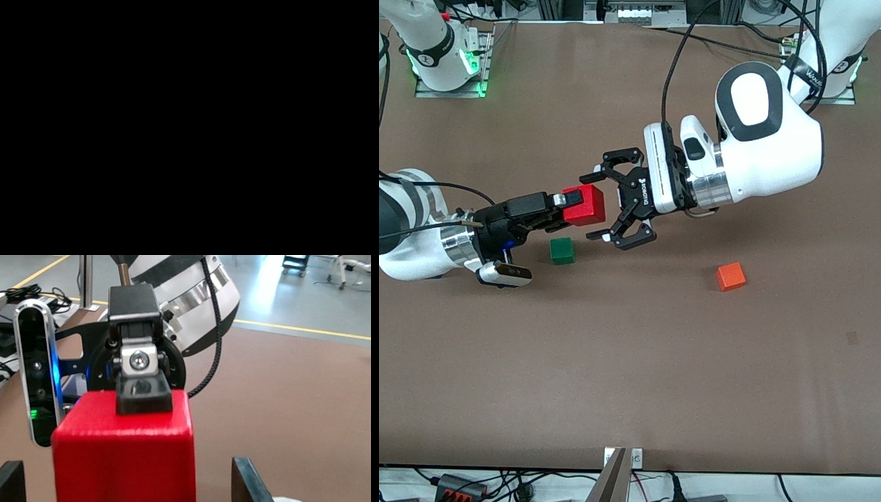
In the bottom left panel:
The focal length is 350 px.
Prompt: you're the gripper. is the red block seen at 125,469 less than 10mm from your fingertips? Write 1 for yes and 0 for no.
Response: 0

